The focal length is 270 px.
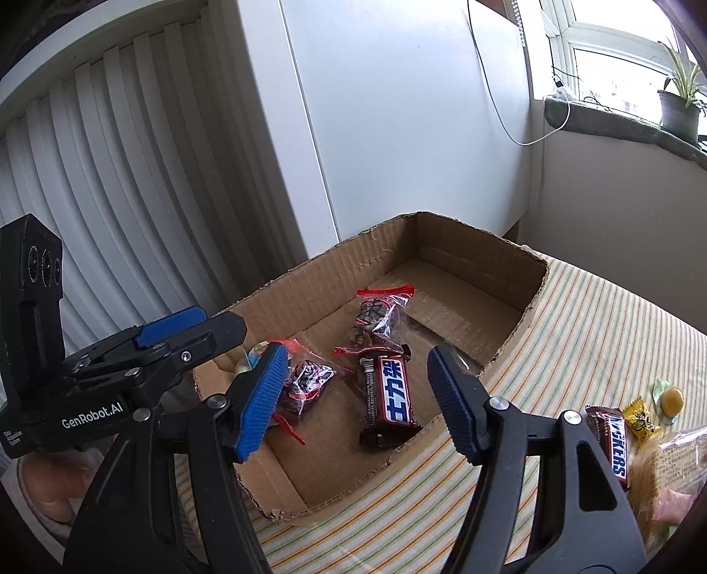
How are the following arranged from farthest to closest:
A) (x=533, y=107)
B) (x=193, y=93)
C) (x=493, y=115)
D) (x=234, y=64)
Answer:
(x=533, y=107), (x=493, y=115), (x=193, y=93), (x=234, y=64)

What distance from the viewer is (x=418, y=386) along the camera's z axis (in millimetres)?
189

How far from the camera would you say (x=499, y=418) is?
0.065 meters

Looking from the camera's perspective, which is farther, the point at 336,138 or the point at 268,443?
the point at 336,138

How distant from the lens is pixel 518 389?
0.167 meters

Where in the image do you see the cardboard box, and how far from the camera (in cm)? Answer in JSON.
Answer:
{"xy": [309, 283], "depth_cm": 24.7}

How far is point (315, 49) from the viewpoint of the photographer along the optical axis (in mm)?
168

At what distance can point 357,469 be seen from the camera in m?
0.144

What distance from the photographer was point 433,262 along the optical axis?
29.7cm

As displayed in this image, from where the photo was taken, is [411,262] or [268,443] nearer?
[268,443]

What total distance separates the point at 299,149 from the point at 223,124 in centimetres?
13.7

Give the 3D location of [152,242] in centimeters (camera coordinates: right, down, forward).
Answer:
(-24.1, -4.4, 25.5)

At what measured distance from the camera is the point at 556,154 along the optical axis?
1.582 ft

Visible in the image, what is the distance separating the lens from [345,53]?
18.5 centimetres

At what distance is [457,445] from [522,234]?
79.6 centimetres

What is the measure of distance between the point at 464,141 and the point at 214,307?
0.431m

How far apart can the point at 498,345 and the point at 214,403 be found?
8.20 inches

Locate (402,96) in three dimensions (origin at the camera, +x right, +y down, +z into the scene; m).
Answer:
(0.052, -0.200, 0.245)
